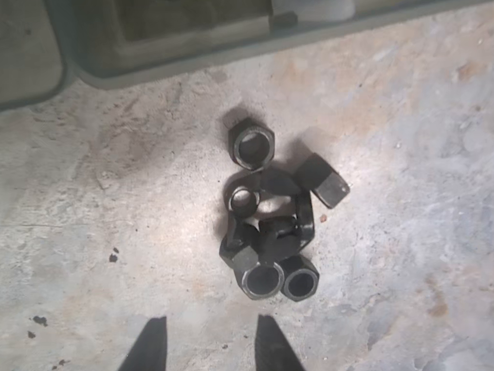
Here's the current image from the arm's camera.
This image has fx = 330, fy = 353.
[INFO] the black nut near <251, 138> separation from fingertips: 7.2 cm
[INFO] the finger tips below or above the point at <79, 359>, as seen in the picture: above
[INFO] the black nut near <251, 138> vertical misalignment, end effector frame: up 2.8 cm
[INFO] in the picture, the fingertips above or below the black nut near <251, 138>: below
